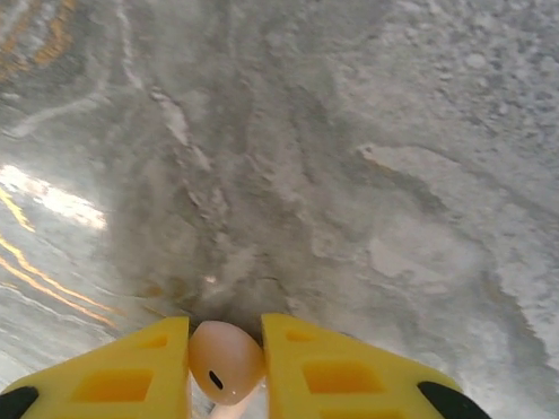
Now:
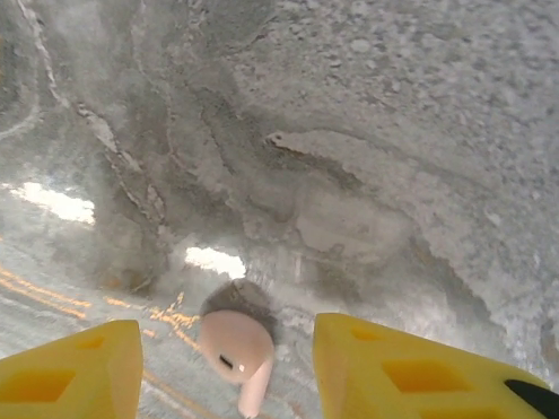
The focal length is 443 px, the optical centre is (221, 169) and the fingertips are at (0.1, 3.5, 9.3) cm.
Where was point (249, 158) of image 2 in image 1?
[332, 169]
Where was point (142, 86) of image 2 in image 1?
[231, 75]
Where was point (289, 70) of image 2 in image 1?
[395, 78]
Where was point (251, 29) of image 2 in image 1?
[363, 28]
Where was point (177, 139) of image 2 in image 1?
[259, 139]
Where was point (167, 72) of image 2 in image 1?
[261, 63]
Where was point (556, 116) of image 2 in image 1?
out of view
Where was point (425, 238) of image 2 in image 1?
[498, 273]
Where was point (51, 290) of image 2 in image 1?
[81, 293]
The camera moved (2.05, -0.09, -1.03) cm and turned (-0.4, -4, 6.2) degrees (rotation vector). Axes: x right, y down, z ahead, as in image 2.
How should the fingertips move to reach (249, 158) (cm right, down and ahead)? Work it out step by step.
Match in image 1: (332, 169)
Lens distortion: small
Corrected for the turn = (332, 169) rotated by (0.4, 4, -6.2) degrees = (365, 152)
Shift in x = 365 - 249 = 116 px
Pixels from centre = 365 - 221 = 144 px
Depth = (focal length × move right - pixels from centre × move ahead) / shift = (443 × 2.05 - 144 × (-1.03)) / 116 = (908.15 - (-148.32)) / 116 = 1056.47 / 116 = 9.1 cm
Right of the camera = (x - centre x) × depth / focal length = (249 - 221) × 9.1 / 443 = 0.6 cm
Down from the camera = (y - centre y) × depth / focal length = (158 - 169) × 9.1 / 443 = -0.2 cm
Offset = (right, down, depth) - fingertips = (0.6, -0.2, 9.1) - (0.1, 3.5, 9.3) = (0.5, -3.7, -0.2) cm
If I closed now, would that point be between the fingertips? no
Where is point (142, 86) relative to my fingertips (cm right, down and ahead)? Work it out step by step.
Match in image 1: (231, 75)
Lens distortion: small
Corrected for the turn = (231, 75) rotated by (0.4, 4, -6.2) degrees = (252, 69)
Shift in x = 252 - 142 = 110 px
Pixels from centre = 252 - 221 = 31 px
Depth = (focal length × move right - pixels from centre × move ahead) / shift = (443 × 2.05 - 31 × (-1.03)) / 110 = (908.15 - (-31.93)) / 110 = 940.08 / 110 = 8.5 cm
Right of the camera = (x - centre x) × depth / focal length = (142 - 221) × 8.5 / 443 = -1.5 cm
Down from the camera = (y - centre y) × depth / focal length = (86 - 169) × 8.5 / 443 = -1.6 cm
Offset = (right, down, depth) - fingertips = (-1.5, -1.6, 8.5) - (0.1, 3.5, 9.3) = (-1.6, -5.1, -0.8) cm
If I closed now, would that point be between the fingertips? no
